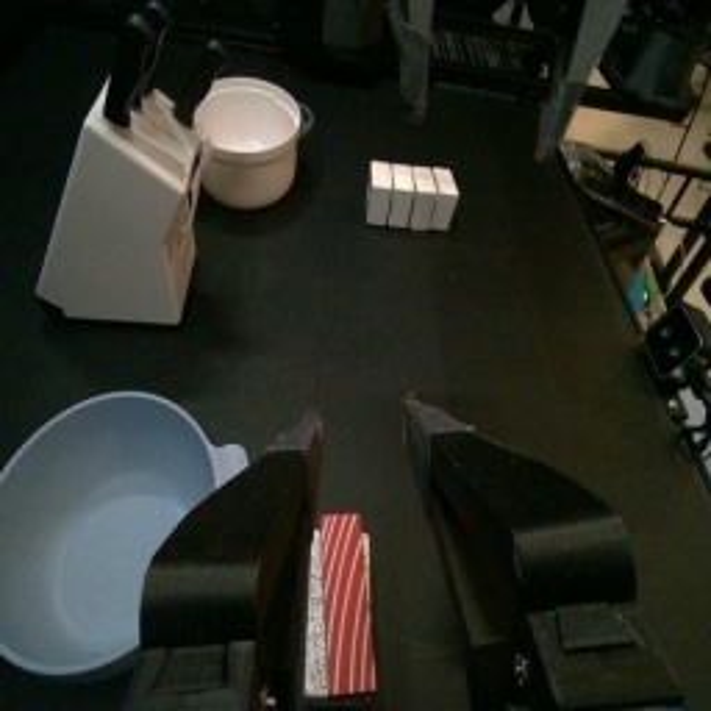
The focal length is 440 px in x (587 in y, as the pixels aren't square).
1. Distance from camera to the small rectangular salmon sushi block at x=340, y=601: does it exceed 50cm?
No
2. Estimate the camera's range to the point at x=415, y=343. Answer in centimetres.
Somewhere near 38.7cm.
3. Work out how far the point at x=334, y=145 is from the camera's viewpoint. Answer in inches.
20.9in.
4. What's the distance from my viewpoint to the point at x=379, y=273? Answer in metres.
0.427m, roughly.
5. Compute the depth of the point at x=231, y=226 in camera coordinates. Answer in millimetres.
The depth is 437mm.
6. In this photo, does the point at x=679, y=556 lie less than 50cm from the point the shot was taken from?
Yes
